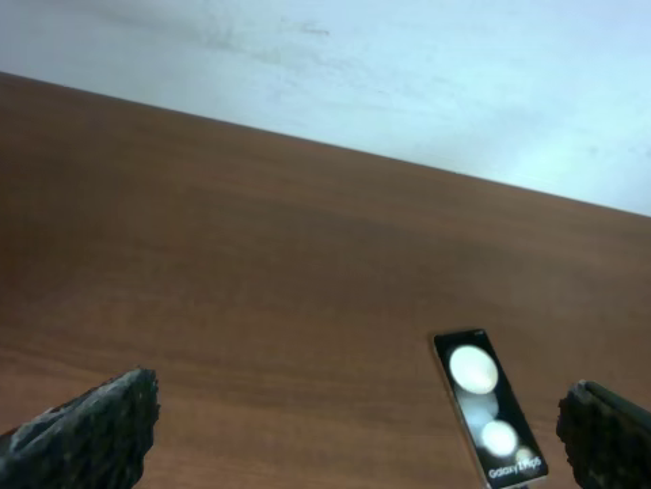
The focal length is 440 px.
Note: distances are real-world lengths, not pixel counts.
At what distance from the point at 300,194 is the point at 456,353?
11.68 inches

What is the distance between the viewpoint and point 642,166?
25.80 inches

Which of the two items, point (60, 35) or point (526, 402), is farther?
point (60, 35)

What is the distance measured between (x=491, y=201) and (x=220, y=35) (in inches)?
18.17

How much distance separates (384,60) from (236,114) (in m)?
0.239

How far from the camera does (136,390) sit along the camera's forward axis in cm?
9.1

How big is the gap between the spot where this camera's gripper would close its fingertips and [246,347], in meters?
0.387

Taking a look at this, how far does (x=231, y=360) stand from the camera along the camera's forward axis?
452 millimetres

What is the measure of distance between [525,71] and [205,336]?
0.526 m

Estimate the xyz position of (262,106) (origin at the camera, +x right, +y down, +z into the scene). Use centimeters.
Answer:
(-9.3, -20.6, 67.0)

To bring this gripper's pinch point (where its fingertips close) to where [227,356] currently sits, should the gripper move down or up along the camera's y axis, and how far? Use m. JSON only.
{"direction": "down", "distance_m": 0.079}

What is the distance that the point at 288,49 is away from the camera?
0.602 metres

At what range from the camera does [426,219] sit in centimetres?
63.0

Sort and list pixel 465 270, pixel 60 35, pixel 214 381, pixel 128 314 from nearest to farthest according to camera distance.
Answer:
pixel 214 381
pixel 128 314
pixel 465 270
pixel 60 35

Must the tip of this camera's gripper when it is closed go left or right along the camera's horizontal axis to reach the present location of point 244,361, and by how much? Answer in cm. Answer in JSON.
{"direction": "left", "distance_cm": 8.9}

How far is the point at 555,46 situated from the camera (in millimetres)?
547

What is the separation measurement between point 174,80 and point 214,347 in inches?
16.04

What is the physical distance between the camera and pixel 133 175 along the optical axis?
595mm

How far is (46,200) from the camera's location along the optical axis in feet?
1.795

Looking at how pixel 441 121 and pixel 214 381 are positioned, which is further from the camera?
pixel 441 121

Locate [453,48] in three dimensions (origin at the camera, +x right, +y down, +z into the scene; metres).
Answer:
(0.170, -0.260, 0.568)

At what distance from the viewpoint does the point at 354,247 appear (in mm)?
574

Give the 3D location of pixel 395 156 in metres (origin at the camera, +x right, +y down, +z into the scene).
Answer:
(0.114, -0.141, 0.706)

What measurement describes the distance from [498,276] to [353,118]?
314 mm

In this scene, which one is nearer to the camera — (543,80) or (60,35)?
(543,80)

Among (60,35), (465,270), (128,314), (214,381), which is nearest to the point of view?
(214,381)

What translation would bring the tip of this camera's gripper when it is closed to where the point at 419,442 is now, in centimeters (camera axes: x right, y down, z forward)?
(8.4, 16.0, 32.8)
